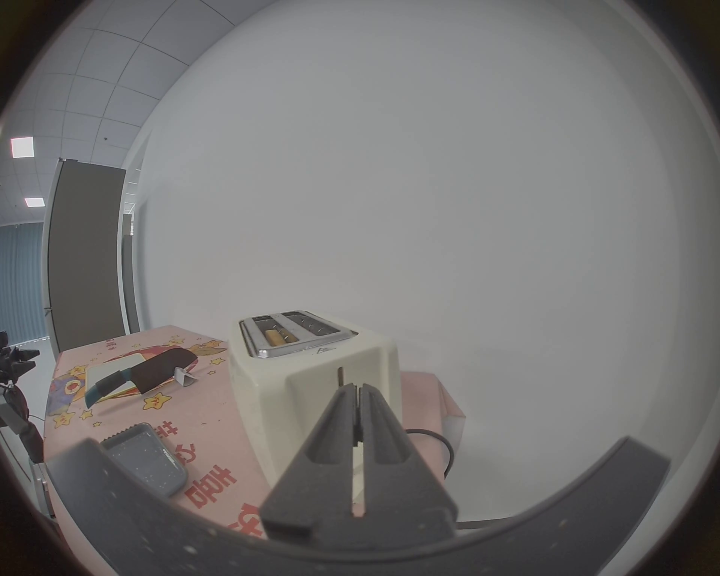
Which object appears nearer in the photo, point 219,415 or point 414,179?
point 219,415

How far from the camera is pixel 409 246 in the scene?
376mm

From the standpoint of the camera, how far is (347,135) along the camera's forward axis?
0.384 meters

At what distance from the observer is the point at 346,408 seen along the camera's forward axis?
2.77 inches

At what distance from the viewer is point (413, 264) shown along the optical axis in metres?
0.378

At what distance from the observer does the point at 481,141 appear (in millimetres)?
303

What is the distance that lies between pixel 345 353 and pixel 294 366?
0.119 feet

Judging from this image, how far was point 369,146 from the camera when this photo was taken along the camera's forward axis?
0.374 metres

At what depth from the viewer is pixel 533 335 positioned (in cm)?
31.2

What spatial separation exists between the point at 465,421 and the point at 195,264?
1015mm

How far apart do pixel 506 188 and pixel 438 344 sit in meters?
0.350

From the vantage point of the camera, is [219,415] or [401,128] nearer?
[219,415]

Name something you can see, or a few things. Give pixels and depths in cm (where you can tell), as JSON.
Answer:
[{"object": "toaster", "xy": [300, 381], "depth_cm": 10.7}, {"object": "black cable", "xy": [443, 438]}]

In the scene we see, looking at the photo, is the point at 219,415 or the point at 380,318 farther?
the point at 380,318

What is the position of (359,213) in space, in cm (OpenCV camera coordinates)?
(-0.1, -15.7, 39.7)

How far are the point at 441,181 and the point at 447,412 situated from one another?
490mm

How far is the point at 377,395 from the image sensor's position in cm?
7.8

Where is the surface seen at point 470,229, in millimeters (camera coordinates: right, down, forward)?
(214, -114, 338)
